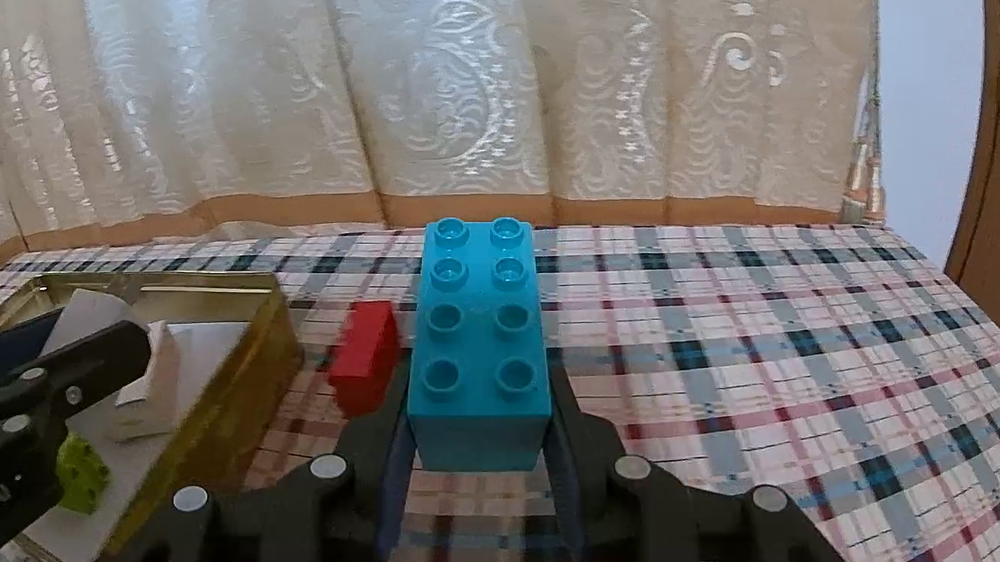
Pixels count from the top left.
The teal toy brick at (480, 380) is roughly 30 mm across.
The physical length of the teal toy brick at (480, 380) comes to roughly 70 mm.
Of the teal toy brick at (480, 380) and the plaid cloth, the one nearer the lens is the teal toy brick.
